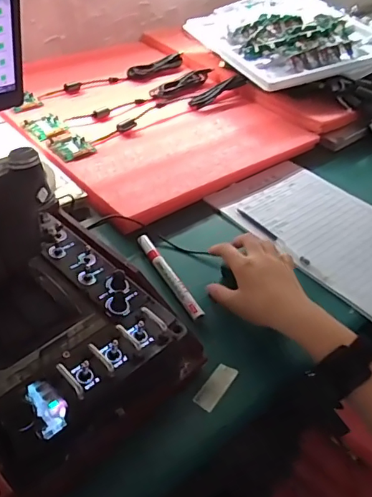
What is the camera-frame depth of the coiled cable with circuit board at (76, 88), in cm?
91.2
